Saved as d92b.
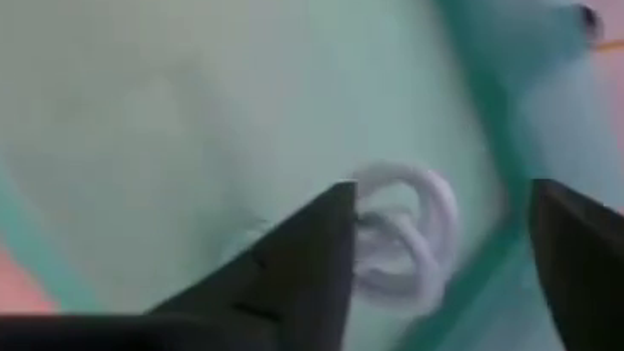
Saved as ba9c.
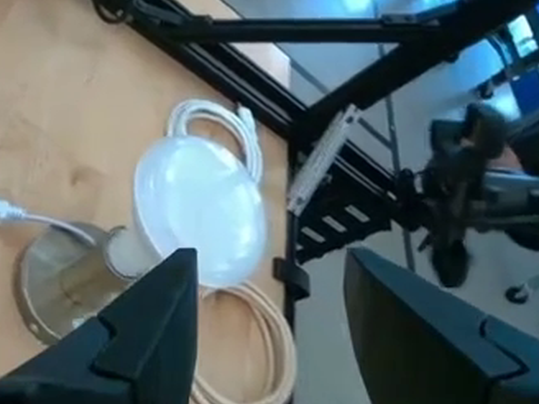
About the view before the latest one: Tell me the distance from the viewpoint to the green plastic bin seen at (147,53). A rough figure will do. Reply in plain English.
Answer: The depth is 16 cm.
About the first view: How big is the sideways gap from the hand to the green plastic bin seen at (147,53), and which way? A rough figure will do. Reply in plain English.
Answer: 8 cm left, roughly.
